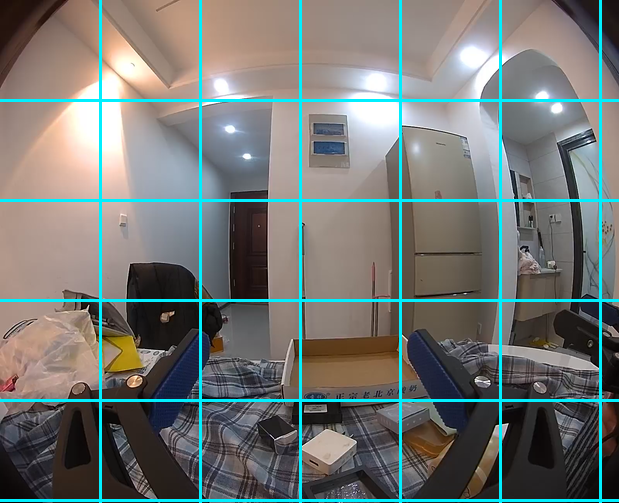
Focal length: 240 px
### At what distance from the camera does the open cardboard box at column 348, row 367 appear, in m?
The depth is 0.424 m.

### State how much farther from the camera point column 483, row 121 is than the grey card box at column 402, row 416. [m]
Just about 1.070 m.

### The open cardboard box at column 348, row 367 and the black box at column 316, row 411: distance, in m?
Roughly 0.164 m.

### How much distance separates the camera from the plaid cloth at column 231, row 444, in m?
Depth: 0.194 m.

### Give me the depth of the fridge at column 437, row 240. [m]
Around 1.267 m.

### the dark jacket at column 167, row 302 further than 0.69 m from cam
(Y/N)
Y

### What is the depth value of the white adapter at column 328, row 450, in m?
0.191 m, roughly.

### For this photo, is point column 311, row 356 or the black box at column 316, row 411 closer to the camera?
The black box at column 316, row 411.

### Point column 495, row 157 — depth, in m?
Maybe 1.300 m.

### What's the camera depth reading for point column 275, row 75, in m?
The camera is 1.567 m from point column 275, row 75.

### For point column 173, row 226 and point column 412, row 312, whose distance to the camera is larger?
point column 173, row 226

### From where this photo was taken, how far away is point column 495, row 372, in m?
0.282 m.

